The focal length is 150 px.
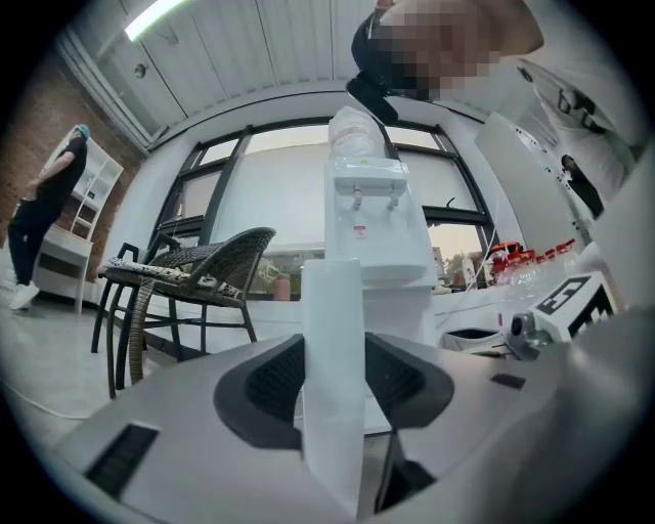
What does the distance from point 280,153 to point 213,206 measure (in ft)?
2.900

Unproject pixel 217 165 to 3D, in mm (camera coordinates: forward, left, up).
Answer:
(1369, 1290, 1094)

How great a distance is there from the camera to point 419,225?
39.9cm

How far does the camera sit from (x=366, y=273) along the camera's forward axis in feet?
1.113

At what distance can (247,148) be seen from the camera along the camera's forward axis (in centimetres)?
151.6

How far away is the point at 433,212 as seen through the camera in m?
1.078

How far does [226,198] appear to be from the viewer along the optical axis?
1287mm

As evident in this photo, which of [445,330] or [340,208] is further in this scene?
[445,330]

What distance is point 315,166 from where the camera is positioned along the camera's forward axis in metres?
1.323

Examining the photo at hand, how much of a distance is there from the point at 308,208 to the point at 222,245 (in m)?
0.991

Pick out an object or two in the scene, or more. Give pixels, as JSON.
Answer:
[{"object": "white water dispenser", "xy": [368, 214]}]

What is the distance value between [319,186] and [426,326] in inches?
49.55

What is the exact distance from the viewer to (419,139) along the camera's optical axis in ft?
4.823

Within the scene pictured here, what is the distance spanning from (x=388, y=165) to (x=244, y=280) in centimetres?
63.5

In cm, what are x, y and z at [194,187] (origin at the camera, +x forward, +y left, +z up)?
(141.9, 164.7, 88.9)

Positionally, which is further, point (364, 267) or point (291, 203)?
point (291, 203)

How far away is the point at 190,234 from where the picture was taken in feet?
4.006

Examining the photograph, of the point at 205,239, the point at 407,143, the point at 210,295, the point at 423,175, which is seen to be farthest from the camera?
the point at 407,143
